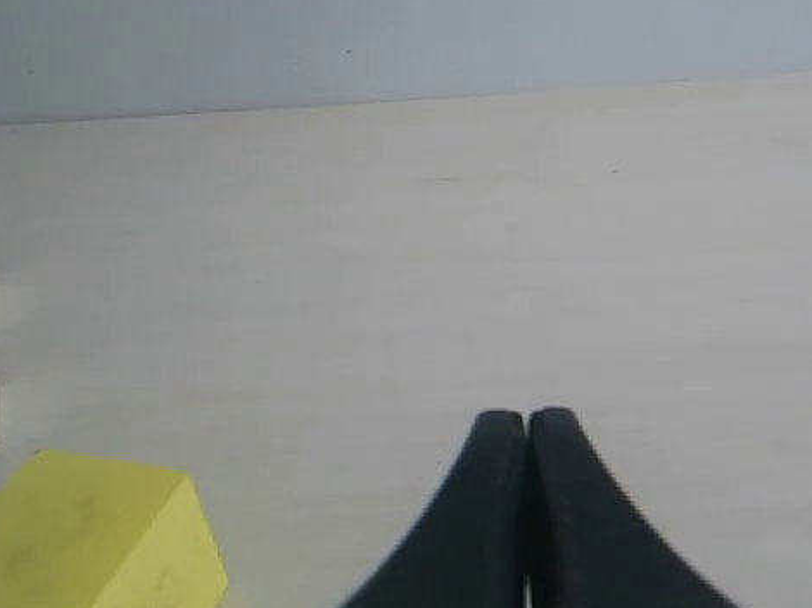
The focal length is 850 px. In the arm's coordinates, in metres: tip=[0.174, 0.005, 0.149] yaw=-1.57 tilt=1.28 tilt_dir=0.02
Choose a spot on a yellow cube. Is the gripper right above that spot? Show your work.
Yellow cube: pixel (87, 555)
Spot straight below the gripper: below the picture
Gap right in the picture ≈ -0.136 m
Gap up in the picture ≈ 0.074 m
Picture right, in the arm's axes = (cos(yaw), sin(yaw)) = (cos(-1.57), sin(-1.57)) = (0.001, -1.000)
Picture up, in the arm's axes = (-sin(yaw), cos(yaw)) = (1.000, 0.001)
Move = gap right × picture right + gap up × picture up = -0.136 × (0.001, -1.000) + 0.074 × (1.000, 0.001) = (0.074, 0.136) m
New position = tip + move = (0.174, 0.005) + (0.074, 0.136) = (0.248, 0.141) m
Distance to move = √(0.074² + 0.136²) = 0.155 m
Lined up (within 0.02 m)? 0.155 ≥ 0.02, so no
